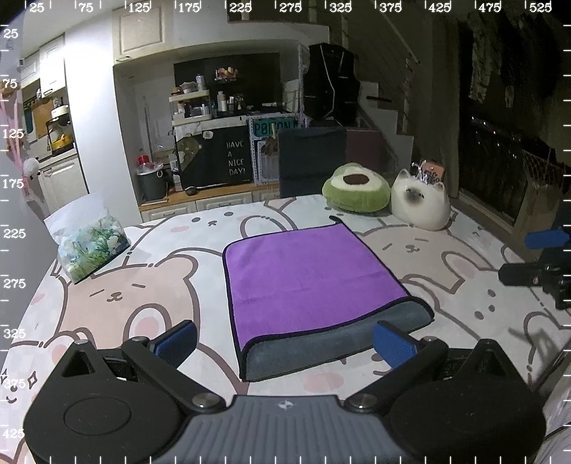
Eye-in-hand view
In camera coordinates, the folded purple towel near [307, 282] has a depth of 0.458 metres.
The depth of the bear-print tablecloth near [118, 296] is 0.440 metres.
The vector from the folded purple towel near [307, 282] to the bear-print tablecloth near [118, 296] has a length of 0.362 metres.
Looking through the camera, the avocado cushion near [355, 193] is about 0.622 metres away.
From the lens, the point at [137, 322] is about 0.392 metres away.
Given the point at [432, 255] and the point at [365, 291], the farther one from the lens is the point at [432, 255].
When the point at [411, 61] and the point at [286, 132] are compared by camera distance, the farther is the point at [411, 61].
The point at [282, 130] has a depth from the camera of 1.199 metres.
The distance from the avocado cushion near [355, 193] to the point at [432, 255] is 0.237 metres.
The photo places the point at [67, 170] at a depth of 1.605 metres.
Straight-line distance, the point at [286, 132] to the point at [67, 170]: 1.910 metres.
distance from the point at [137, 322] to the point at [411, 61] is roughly 2.812 metres
